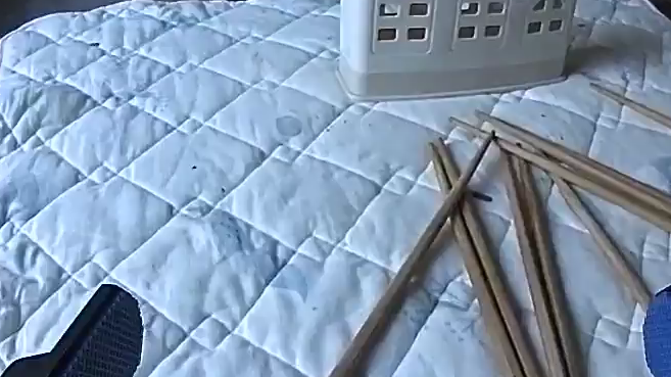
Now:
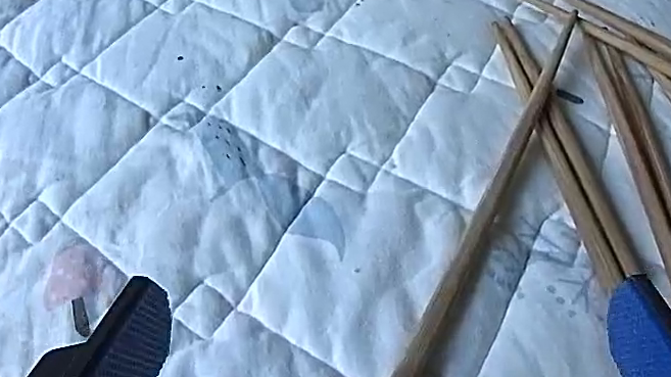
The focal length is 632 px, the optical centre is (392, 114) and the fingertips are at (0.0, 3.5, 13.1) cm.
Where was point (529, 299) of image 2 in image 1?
[432, 330]
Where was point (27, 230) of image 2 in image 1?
[84, 280]
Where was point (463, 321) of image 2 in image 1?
[383, 342]
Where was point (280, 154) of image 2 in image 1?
[265, 235]
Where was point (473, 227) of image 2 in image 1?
[394, 283]
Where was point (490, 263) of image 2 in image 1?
[406, 306]
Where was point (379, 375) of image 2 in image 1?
[324, 373]
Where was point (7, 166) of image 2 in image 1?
[67, 237]
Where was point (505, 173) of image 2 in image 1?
[420, 248]
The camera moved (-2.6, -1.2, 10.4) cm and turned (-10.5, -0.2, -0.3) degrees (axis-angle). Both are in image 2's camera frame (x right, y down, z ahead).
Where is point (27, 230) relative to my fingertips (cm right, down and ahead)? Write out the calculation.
Same point in image 1: (84, 280)
Lens distortion: too large to triangulate
Depth by eye ≈ 20.2 cm
Right of the camera ≈ -13.5 cm
Down from the camera ≈ 4.3 cm
Offset = (right, down, depth) − fingertips = (-13.5, 4.3, 20.2) − (0.0, 3.5, 13.1) = (-13.5, 0.8, 7.1) cm
Between the fingers? no
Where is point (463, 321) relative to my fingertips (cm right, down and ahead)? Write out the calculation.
Same point in image 1: (383, 342)
Lens distortion: small
With the camera's turn undone = (383, 342) rotated by (10.5, 0.2, 0.3) degrees = (385, 218)
Disparity in y = 218 − 321 = -103 px
Pixels from centre = 218 − 114 = 104 px
Depth = (focal length × move down − pixels from centre × move ahead) / disparity = (632 × (-1.2) − 104 × 10.4) / (-103) = (-758.4 − 1081.6) / (-103) = -1840 / (-103) = 17.9 cm
Right of the camera ≈ 2.1 cm
Down from the camera ≈ 6.1 cm
Offset = (right, down, depth) − fingertips = (2.1, 6.1, 17.9) − (0.0, 3.5, 13.1) = (2.1, 2.6, 4.8) cm
Between the fingers? no
